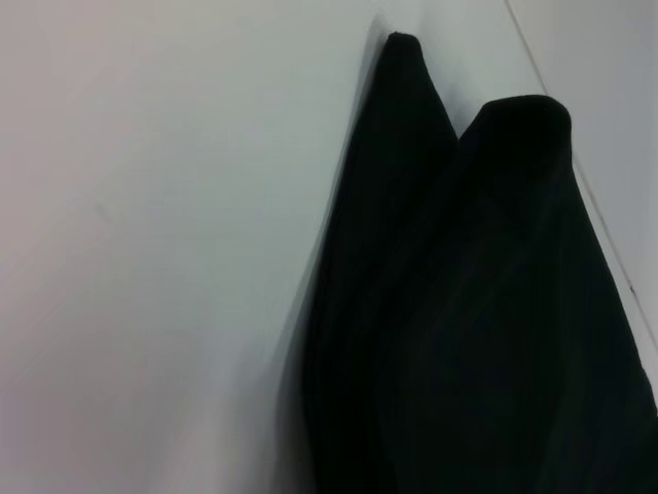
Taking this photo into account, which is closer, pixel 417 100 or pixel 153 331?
pixel 153 331

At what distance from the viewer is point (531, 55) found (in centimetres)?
38.4

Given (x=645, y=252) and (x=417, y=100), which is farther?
(x=645, y=252)

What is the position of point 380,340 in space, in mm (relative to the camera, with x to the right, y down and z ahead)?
(19, 30, 206)

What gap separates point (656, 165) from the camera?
70.0cm

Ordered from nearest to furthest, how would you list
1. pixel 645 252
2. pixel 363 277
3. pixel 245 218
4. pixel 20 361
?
pixel 20 361 → pixel 245 218 → pixel 363 277 → pixel 645 252

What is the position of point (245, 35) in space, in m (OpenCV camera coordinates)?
(-0.022, -0.060, 0.177)

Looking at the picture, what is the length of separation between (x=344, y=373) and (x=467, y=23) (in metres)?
0.20

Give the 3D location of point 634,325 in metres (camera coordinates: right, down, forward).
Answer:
(0.271, 0.065, 0.549)

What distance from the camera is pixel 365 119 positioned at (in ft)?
0.73

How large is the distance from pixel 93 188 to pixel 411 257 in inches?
4.97

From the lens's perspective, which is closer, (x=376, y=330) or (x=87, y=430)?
(x=87, y=430)

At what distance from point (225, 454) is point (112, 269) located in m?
0.06

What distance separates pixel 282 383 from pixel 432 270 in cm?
8.3

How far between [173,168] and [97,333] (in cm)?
4.4

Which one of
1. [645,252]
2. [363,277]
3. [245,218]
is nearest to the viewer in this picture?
[245,218]

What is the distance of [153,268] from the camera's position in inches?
5.69

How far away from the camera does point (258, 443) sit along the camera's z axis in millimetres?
167

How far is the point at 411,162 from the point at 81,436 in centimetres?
15.7

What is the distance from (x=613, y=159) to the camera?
21.19 inches

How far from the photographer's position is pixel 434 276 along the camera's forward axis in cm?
23.2

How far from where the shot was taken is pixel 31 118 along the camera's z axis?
0.12 m

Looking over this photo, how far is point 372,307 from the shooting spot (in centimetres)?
20.9
